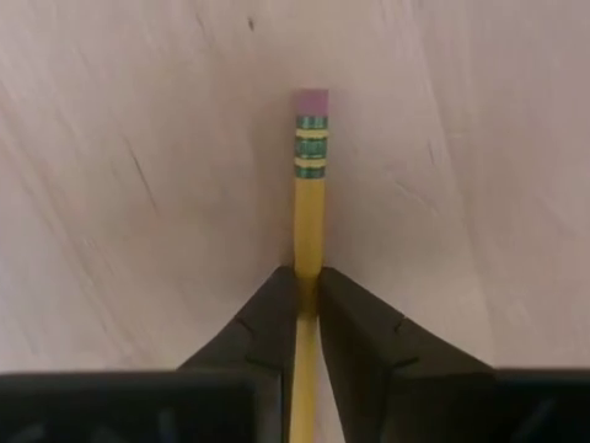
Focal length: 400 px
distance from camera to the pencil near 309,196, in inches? The pencil near 309,196 sits about 3.3 in away.
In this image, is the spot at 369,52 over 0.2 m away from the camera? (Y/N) N
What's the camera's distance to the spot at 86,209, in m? Looks like 0.082 m.
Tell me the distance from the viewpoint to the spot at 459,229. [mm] About 94 mm.
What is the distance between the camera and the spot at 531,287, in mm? Depth: 102 mm.
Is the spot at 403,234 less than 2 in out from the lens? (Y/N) N
